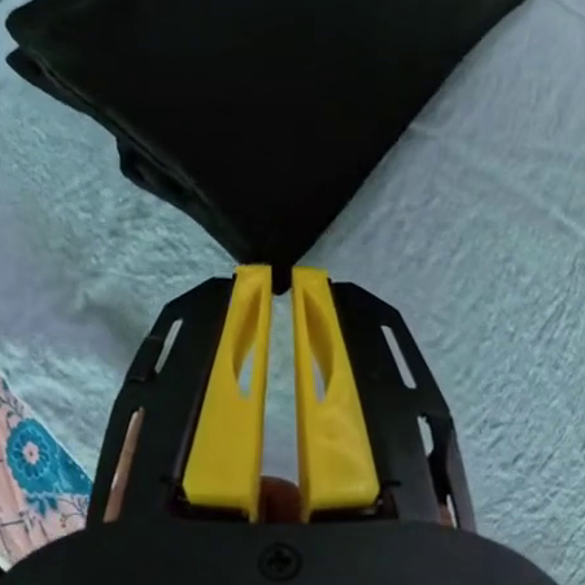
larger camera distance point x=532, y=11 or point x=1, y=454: point x=532, y=11
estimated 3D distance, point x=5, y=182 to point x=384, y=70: 32 centimeters
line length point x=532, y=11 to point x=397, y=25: 19 centimeters
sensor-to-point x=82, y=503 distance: 19 centimeters
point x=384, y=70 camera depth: 23 centimeters
